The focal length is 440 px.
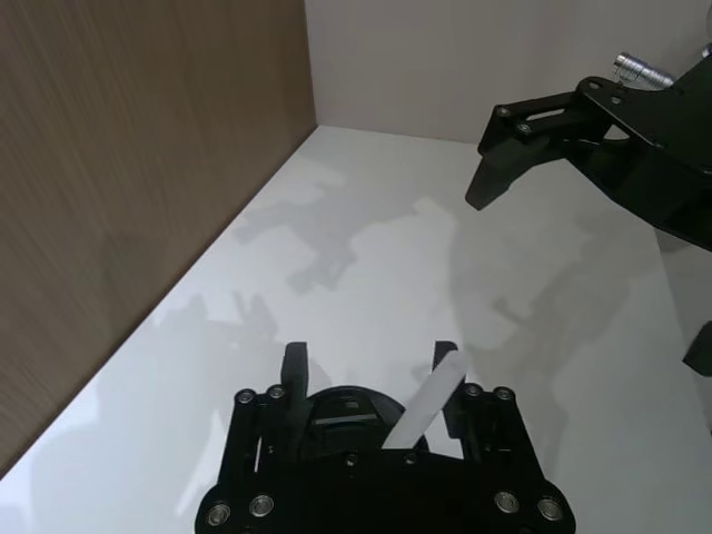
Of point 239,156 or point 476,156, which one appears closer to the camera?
point 239,156

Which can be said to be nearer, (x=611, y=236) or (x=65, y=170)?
(x=65, y=170)

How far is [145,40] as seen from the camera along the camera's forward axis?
378 millimetres

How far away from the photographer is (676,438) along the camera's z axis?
337mm

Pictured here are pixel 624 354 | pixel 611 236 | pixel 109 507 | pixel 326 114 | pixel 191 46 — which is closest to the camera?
pixel 109 507

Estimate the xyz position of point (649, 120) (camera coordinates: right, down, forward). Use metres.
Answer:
(0.106, -0.055, 0.158)

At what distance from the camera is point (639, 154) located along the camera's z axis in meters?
0.156

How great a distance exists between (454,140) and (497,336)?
1.360 feet

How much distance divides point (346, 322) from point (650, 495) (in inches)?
10.99

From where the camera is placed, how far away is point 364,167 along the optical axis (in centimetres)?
67.7

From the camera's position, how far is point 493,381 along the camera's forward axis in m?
0.385

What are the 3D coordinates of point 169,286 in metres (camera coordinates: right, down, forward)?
(-0.209, 0.015, 0.490)

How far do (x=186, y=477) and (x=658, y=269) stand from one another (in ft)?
1.670

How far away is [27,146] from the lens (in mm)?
301

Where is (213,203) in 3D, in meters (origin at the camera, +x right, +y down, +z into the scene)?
(-0.174, -0.085, 0.533)

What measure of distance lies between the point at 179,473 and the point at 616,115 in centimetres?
36.0

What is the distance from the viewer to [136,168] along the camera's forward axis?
1.314 feet

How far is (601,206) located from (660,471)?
356 mm

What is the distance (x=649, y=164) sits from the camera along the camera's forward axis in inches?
6.03

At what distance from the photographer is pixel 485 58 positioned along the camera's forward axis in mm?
622

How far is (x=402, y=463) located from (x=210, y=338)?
364 millimetres

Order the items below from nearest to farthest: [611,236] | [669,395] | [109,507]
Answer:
[109,507], [669,395], [611,236]

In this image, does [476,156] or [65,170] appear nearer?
[65,170]
